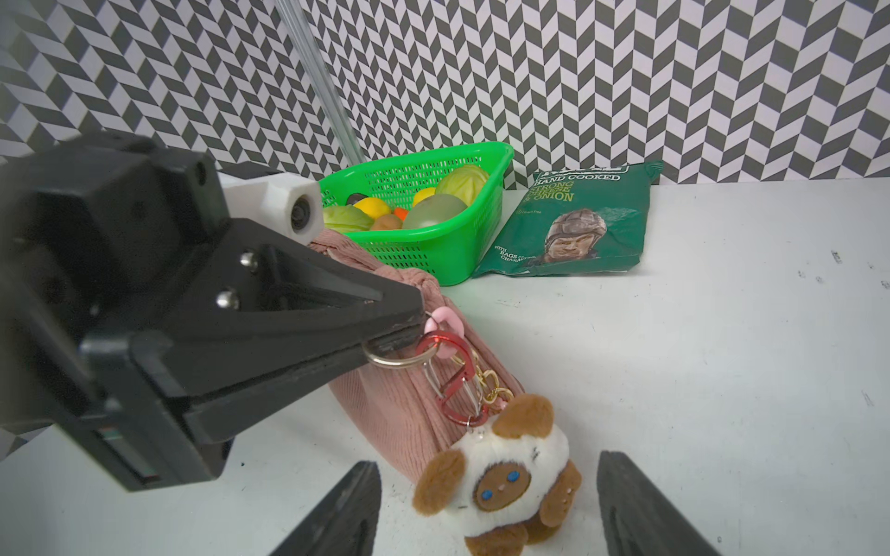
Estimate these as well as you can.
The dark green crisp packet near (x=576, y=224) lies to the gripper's right.
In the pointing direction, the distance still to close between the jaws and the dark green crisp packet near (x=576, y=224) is 11.7 in.
